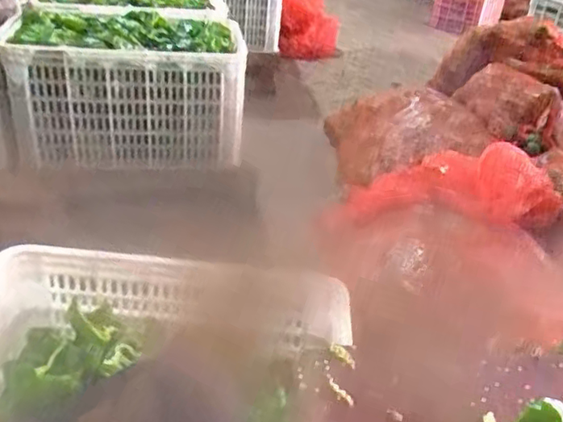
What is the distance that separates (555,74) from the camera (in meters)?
1.708

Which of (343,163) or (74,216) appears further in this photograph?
(343,163)

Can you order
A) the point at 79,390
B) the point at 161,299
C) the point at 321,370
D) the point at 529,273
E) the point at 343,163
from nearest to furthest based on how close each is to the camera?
1. the point at 321,370
2. the point at 79,390
3. the point at 161,299
4. the point at 529,273
5. the point at 343,163

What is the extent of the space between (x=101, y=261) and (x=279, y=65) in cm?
155.6

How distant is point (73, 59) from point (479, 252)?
905 mm

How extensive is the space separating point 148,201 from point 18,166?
11.32 inches

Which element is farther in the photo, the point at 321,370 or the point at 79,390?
the point at 79,390

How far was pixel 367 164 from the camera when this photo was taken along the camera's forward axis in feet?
5.111

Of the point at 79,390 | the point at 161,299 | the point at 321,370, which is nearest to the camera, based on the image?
the point at 321,370

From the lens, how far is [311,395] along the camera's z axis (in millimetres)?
574

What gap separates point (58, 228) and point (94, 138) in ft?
0.739

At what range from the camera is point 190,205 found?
4.508 ft

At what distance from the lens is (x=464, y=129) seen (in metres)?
1.544

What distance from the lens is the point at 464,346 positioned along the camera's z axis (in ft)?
2.357

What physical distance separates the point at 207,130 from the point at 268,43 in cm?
88.2

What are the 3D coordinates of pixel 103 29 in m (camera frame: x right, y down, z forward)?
(-0.401, -0.411, 1.277)

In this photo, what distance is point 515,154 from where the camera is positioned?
1.095 m

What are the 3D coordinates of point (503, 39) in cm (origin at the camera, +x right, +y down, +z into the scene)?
(71.4, -54.9, 175.8)

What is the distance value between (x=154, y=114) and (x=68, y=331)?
520mm

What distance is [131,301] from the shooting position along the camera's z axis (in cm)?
89.9

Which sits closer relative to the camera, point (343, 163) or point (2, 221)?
point (2, 221)

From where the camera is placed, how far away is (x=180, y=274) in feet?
2.901

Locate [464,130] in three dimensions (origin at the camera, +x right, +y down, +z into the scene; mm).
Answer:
(513, -227, 1550)
